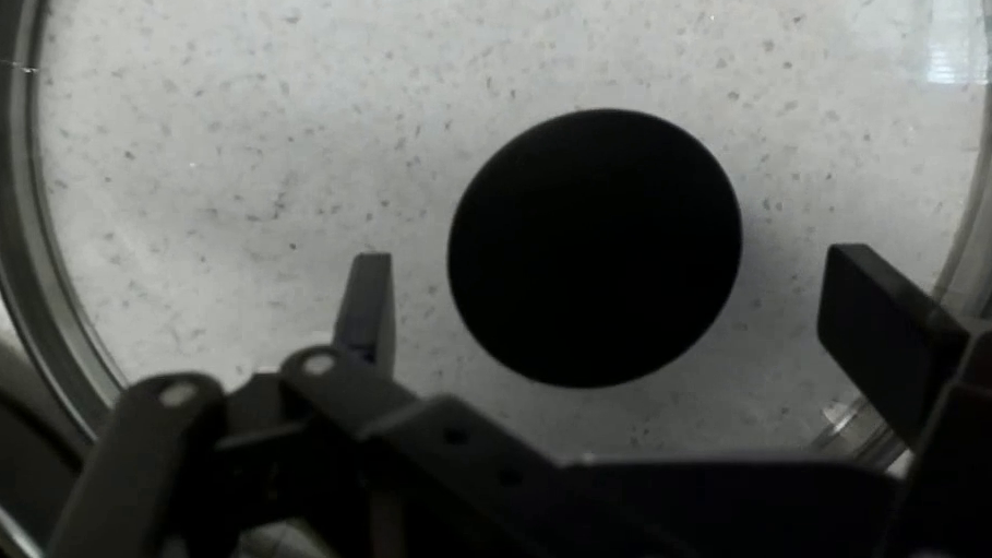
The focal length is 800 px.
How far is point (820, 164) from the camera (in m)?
0.22
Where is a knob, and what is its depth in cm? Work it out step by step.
Pixel: (594, 249)
Endpoints: (489, 354), (700, 142)
Apparent size = √((700 - 489)² + (354 - 142)²) = 299 px
True size ≈ 5.7 cm
Distance from the camera = focal length · true size / apparent size = 800 · 5.7 / 299 = 15.3 cm
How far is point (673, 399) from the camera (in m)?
0.24
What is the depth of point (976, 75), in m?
0.22
